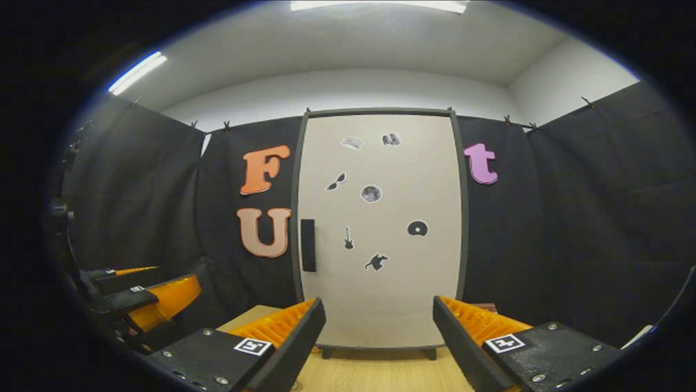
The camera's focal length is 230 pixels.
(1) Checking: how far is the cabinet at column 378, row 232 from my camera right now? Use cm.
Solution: 48
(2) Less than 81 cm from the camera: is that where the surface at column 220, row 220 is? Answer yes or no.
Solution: No.
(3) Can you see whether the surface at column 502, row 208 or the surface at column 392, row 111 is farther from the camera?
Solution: surface at column 502, row 208
